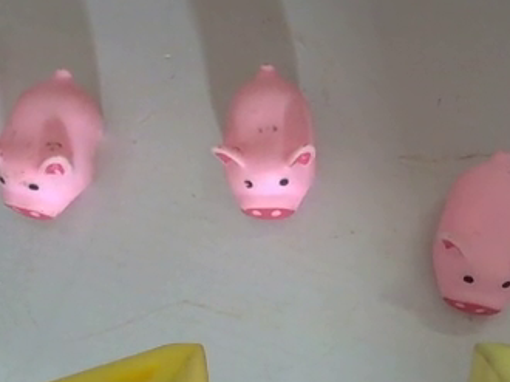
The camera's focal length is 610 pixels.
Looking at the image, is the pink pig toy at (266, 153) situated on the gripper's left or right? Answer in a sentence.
That's left.
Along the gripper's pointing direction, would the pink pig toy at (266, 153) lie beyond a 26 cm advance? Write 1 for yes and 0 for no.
0
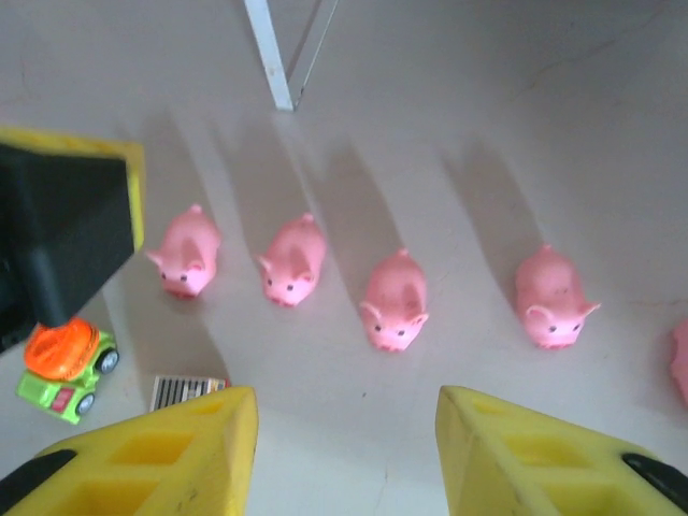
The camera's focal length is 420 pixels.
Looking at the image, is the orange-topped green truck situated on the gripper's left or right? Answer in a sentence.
That's left.
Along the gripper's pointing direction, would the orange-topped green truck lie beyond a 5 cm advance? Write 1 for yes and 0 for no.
1
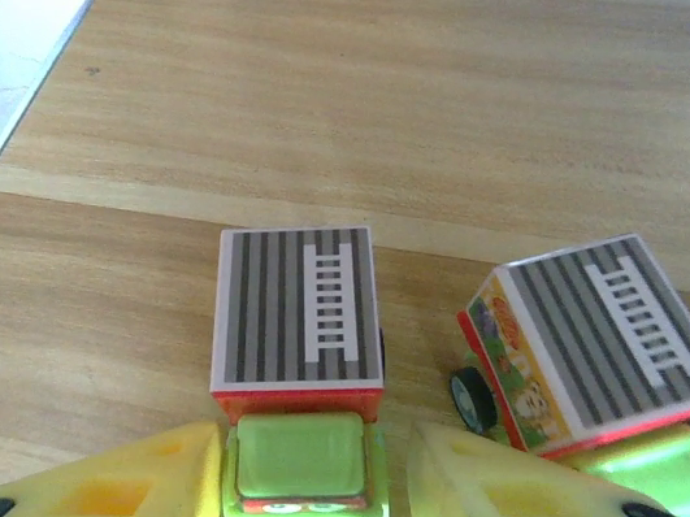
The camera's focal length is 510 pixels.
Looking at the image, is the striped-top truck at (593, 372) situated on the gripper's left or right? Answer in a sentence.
That's right.
